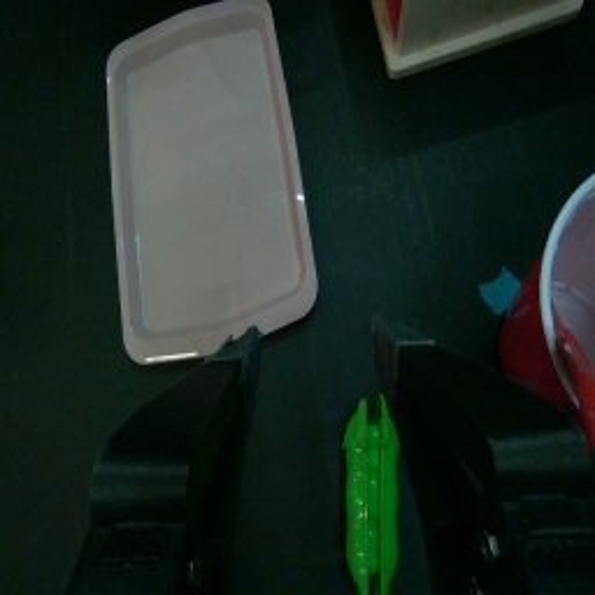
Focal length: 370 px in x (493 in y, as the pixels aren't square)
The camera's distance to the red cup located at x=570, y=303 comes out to 21.3 cm.
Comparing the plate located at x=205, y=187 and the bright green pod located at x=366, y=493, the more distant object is the plate.
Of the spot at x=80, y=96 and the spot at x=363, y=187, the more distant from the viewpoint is the spot at x=80, y=96.
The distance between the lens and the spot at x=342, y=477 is 22.9 cm.
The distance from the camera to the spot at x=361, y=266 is 25.5 cm.
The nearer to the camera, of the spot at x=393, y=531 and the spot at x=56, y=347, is the spot at x=393, y=531.
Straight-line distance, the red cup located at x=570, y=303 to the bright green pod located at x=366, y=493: 14.7 cm.
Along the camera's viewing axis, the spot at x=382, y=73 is 28.5 cm out.
